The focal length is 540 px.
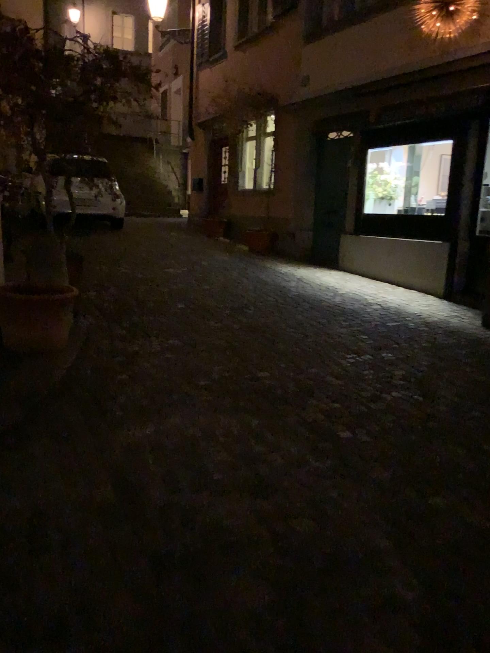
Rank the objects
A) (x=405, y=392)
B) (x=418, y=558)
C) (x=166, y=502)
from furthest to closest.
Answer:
(x=405, y=392)
(x=166, y=502)
(x=418, y=558)

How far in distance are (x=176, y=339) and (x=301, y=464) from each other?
2.07 m

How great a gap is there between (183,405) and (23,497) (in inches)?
46.6

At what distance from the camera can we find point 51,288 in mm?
3795

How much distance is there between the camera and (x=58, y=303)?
150 inches

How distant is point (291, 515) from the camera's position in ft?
7.35

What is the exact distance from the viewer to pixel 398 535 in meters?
2.13

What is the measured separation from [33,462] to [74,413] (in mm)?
574

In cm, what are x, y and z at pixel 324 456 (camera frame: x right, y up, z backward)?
(41, -70, -275)

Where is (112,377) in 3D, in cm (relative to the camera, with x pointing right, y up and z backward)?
(-89, -39, -366)

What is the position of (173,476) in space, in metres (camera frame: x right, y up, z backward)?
(-0.32, -0.72, -2.48)

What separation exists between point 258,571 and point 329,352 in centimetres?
256

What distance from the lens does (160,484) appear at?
242 cm

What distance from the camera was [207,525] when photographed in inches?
84.8

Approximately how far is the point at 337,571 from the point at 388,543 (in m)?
0.28

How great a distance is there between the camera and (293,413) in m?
3.22

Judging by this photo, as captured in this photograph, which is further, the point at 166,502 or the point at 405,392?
the point at 405,392

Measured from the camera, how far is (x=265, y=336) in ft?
15.2

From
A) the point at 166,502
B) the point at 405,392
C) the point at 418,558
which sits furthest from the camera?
the point at 405,392

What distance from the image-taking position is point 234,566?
193 cm

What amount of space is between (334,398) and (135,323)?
2.09 metres

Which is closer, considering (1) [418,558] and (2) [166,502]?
(1) [418,558]
